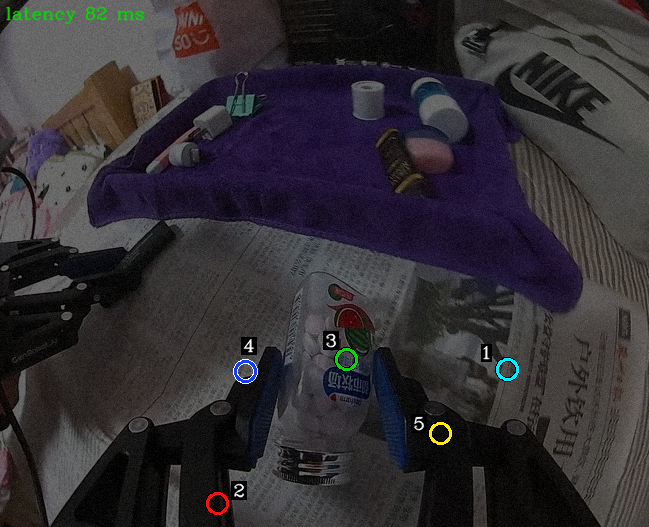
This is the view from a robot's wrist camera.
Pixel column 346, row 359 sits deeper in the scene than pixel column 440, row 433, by 3.7cm.
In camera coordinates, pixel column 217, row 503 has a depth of 4.0cm.
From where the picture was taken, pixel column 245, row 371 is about 12.8cm away.
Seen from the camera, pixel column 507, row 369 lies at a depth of 10.9cm.
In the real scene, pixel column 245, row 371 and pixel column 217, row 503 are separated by 9.0cm, point to point.
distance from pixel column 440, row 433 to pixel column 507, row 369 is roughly 7.5cm
